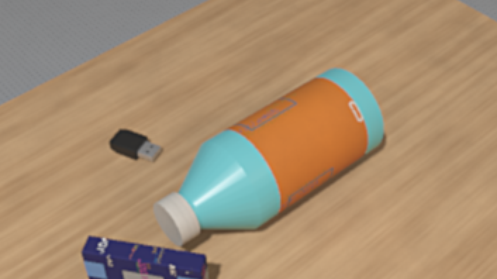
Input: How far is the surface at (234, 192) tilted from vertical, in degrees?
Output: around 36°
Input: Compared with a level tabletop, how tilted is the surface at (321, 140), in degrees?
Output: around 47°
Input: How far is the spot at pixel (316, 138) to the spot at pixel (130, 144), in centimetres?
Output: around 13.9 cm
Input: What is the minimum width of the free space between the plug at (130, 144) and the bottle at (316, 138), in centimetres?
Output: around 4.6 cm
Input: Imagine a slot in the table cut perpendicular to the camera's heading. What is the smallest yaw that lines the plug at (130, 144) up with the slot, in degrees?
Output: around 27°
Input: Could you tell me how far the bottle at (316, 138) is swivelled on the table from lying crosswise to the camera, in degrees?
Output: around 39°
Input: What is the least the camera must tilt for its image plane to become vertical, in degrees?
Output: around 46°
